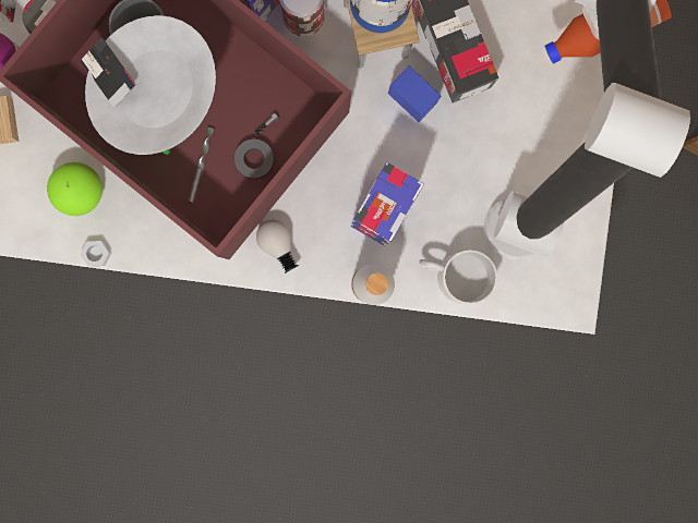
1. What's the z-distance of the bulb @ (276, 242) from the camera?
1.49 m from the camera.
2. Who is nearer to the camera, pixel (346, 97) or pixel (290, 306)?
It's pixel (346, 97).
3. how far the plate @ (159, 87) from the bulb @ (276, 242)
About 0.29 m, straight-line.
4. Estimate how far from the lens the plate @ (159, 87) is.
Roughly 1.41 m from the viewpoint.
